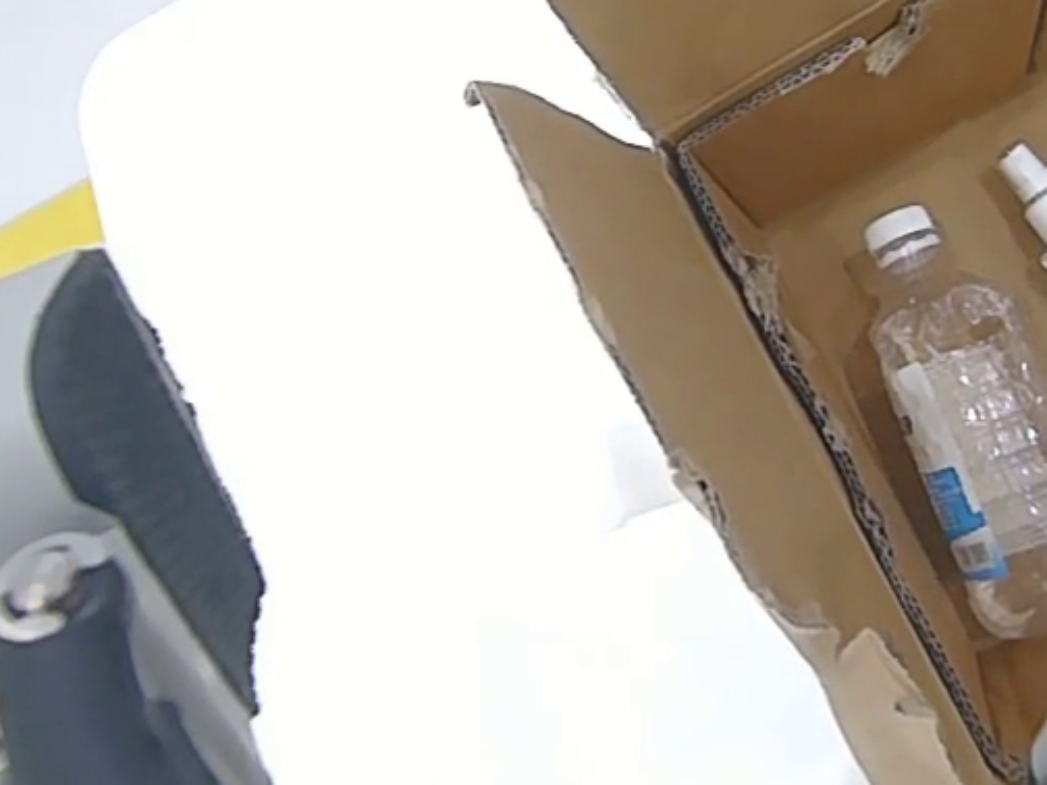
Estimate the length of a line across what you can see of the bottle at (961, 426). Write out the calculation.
True size ~ 6.1 cm
Edges: (911, 445), (1045, 395)
Apparent size = sqrt((1045 - 911)**2 + (445 - 395)**2) = 143 px
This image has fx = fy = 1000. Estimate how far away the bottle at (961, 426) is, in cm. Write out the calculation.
Distance = focal length * true size / apparent size = 1000 * 6.1 / 143 = 42.7 cm
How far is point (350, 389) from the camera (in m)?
0.547
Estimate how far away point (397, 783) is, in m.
0.509
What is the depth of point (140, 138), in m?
0.610
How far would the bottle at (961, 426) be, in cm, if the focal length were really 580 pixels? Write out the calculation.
Distance = focal length * true size / apparent size = 580 * 6.1 / 143 = 24.7 cm
